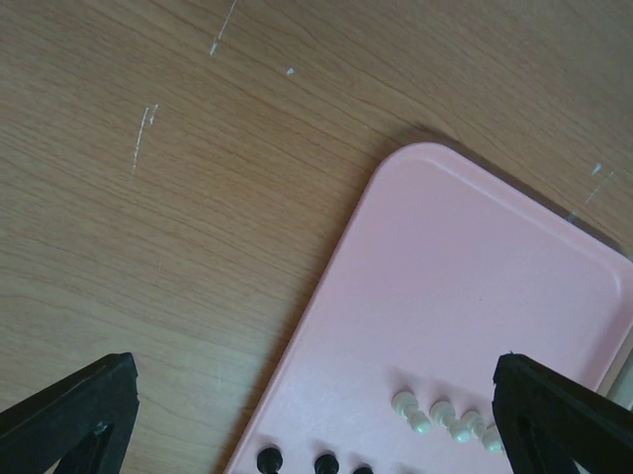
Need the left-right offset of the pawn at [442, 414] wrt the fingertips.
Right by 0.083 metres.
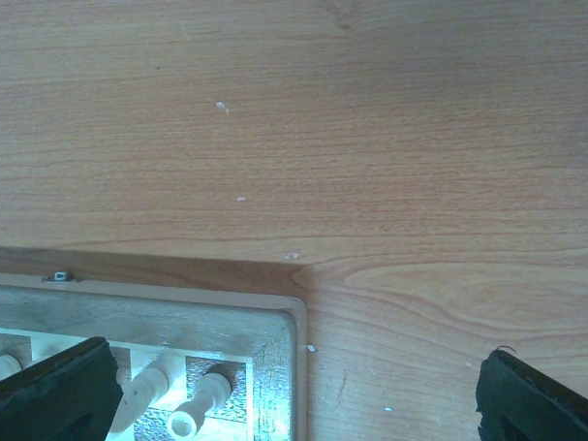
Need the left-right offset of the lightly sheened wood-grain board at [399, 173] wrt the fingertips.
Right by 0.044 metres.
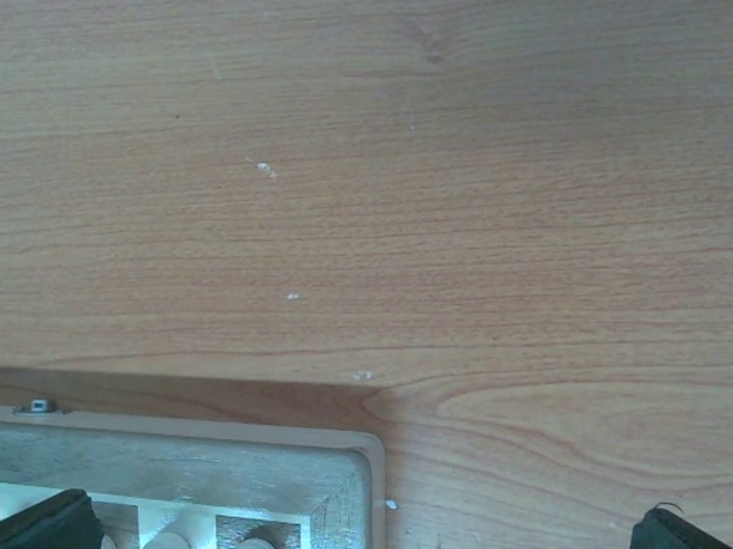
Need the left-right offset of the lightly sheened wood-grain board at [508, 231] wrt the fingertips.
Right by 0.044 metres.
